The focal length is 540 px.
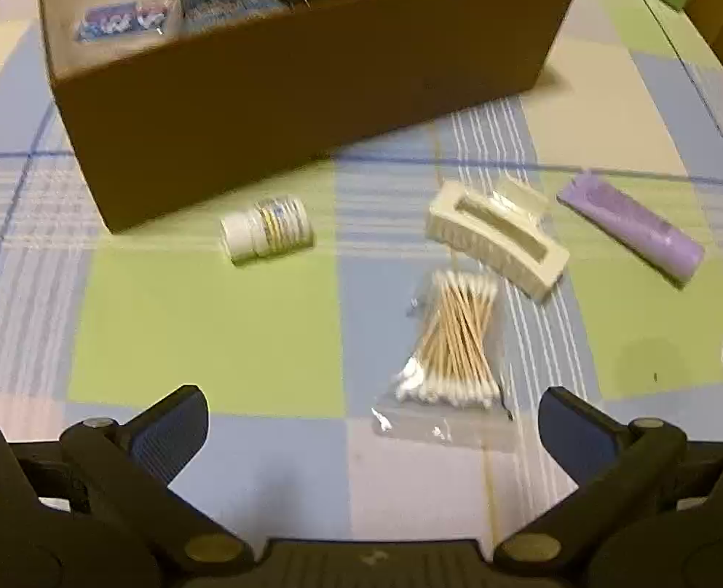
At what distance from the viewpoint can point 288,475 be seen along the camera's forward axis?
0.817 ft

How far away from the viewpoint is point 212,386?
26.7 cm

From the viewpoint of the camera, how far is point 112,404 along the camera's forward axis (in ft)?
0.833

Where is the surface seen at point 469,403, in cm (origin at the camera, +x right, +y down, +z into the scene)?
(5.6, 5.7, 27.4)

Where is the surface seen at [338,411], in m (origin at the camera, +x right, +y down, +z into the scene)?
(-0.012, 0.059, 0.268)

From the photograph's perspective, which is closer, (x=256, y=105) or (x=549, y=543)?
(x=549, y=543)

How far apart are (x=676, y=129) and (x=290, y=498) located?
0.433 meters

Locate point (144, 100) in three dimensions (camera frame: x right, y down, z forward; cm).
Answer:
(-10.4, -9.1, 23.3)

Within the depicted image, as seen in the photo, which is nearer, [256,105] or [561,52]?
[256,105]

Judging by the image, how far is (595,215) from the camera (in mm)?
342

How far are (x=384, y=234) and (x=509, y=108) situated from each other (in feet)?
0.530

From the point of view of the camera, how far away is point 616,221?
33.5cm

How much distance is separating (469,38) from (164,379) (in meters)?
0.270

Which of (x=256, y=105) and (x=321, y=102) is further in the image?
(x=321, y=102)

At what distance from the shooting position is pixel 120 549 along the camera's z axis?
58 mm

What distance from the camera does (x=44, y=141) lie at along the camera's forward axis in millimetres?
329

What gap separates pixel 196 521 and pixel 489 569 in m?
0.039

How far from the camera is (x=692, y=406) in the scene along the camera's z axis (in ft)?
0.939

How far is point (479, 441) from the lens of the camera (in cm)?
26.8

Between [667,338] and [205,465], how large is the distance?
0.284 m

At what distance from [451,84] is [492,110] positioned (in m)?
0.057

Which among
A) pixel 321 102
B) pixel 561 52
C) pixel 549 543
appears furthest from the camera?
pixel 561 52

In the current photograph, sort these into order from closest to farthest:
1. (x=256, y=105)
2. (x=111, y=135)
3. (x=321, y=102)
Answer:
(x=111, y=135) → (x=256, y=105) → (x=321, y=102)
